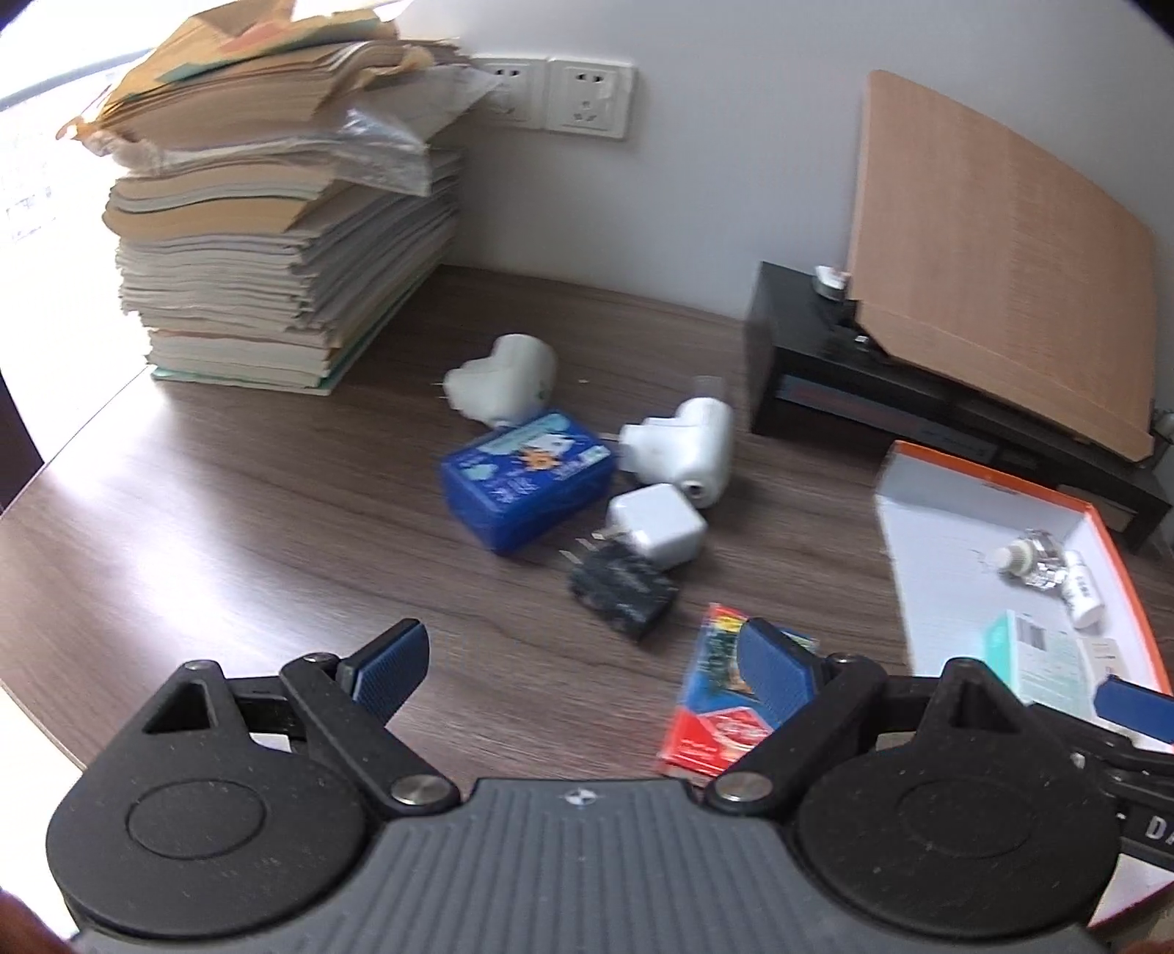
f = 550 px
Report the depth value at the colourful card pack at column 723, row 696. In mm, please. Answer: 229
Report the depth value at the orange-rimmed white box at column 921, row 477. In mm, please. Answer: 346
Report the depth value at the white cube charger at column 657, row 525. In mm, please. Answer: 286
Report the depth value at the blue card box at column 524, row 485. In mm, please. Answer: 289
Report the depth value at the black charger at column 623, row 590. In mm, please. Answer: 261
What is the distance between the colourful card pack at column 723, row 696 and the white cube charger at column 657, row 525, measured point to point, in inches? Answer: 3.8
